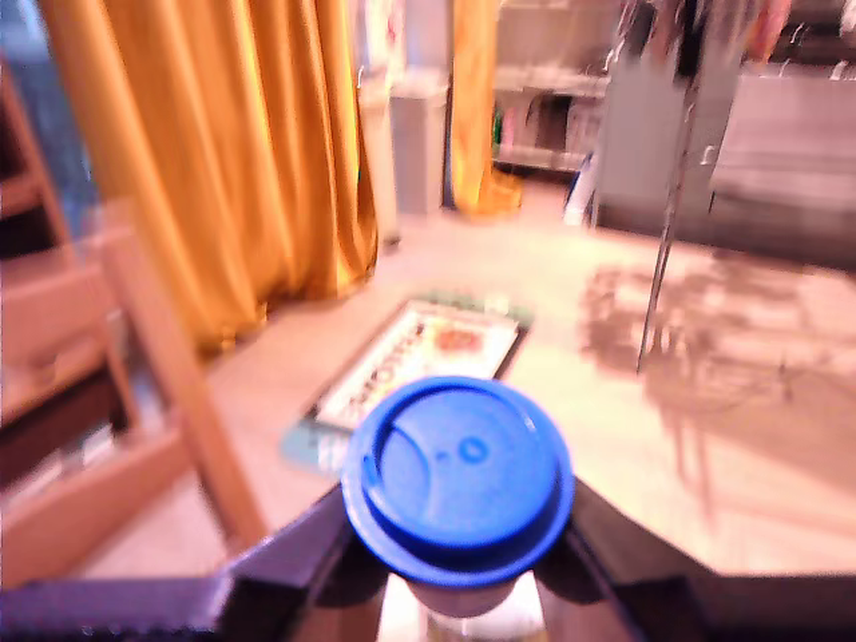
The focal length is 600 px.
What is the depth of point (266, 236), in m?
1.76
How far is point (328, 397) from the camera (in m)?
1.61
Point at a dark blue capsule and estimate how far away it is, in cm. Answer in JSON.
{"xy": [459, 490], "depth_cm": 9.3}
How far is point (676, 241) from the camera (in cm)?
226.4
